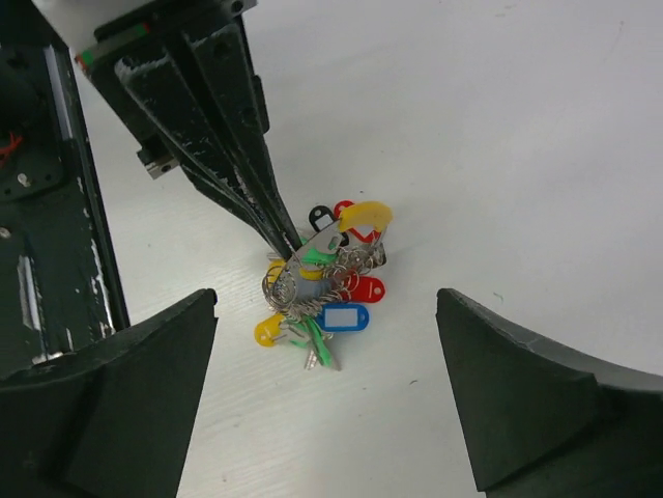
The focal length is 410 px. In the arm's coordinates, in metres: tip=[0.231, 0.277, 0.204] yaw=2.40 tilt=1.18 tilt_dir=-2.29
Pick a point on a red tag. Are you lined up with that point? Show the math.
Red tag: pixel (367, 289)
Where the gripper would land, going straight down: (339, 338)
Gap right in the picture ≈ 0.024 m
Gap up in the picture ≈ 0.039 m
Picture right, in the arm's axes = (cos(yaw), sin(yaw)) = (cos(2.40), sin(2.40)) = (-0.737, 0.675)
Picture up, in the arm's axes = (-sin(yaw), cos(yaw)) = (-0.675, -0.737)
Move = gap right × picture right + gap up × picture up = 0.024 × (-0.737, 0.675) + 0.039 × (-0.675, -0.737) = (-0.044, -0.013) m
Target = tip + move = (0.231, 0.277) + (-0.044, -0.013) = (0.187, 0.264) m
Length of the move = √((-0.044)² + (-0.013)²) = 0.046 m
Lined up (within 0.02 m)? 0.046 ≥ 0.02, so no
